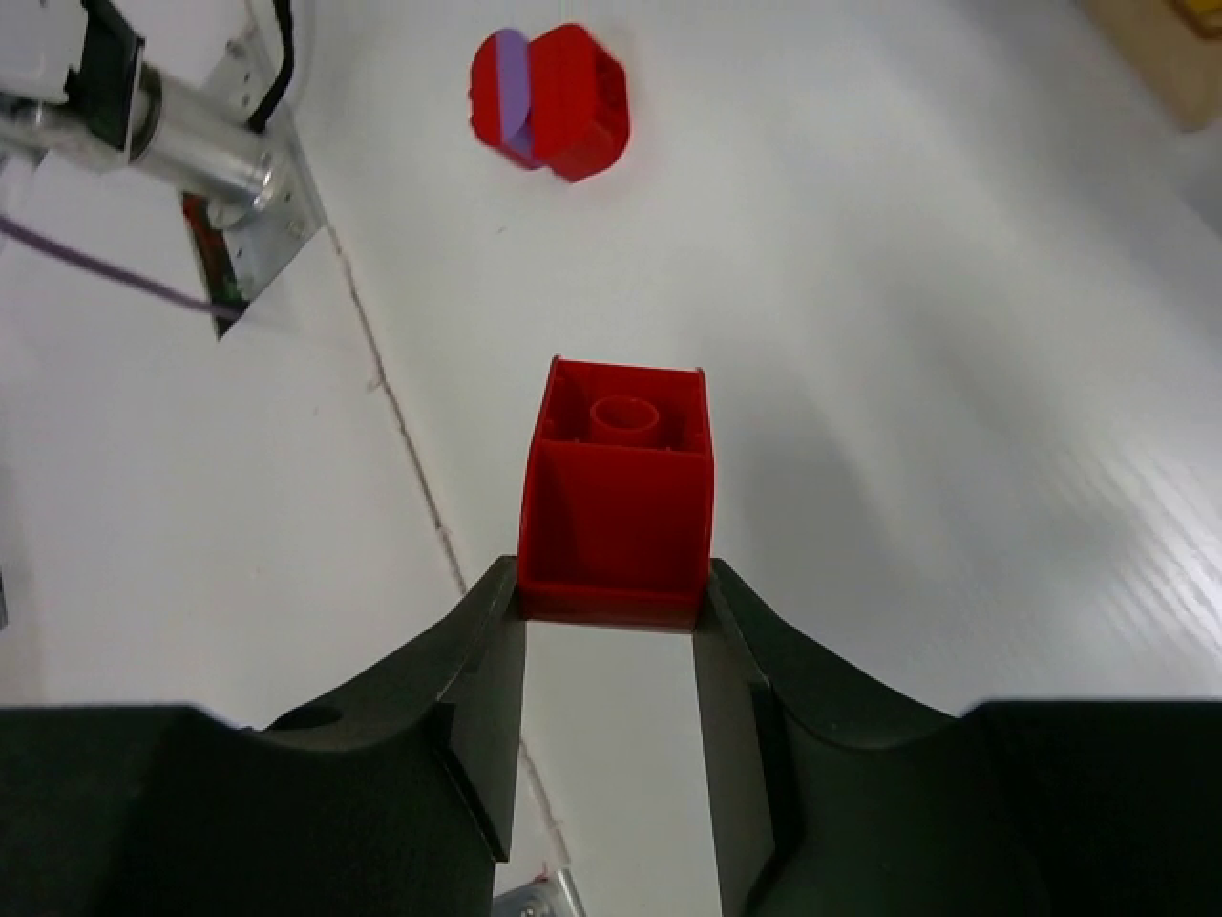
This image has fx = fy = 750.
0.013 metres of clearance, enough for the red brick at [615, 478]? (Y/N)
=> N.
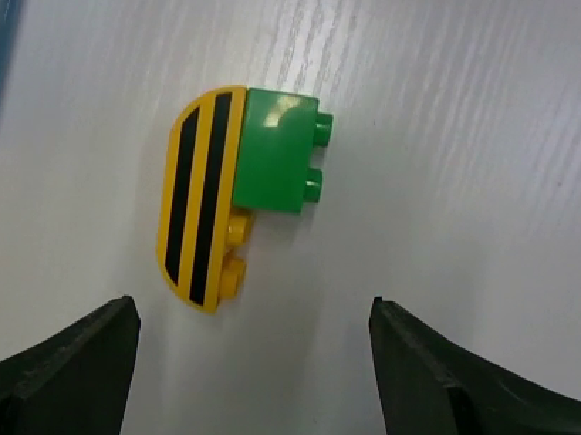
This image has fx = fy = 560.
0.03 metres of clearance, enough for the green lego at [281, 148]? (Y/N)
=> Y.
